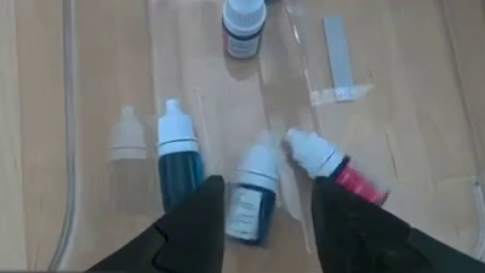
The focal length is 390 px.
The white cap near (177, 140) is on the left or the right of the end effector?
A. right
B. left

B

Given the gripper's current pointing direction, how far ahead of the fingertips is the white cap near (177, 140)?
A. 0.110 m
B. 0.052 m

B

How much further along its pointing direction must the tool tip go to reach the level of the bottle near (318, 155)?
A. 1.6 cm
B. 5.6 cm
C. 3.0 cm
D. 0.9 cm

B

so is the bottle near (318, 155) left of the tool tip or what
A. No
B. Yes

A

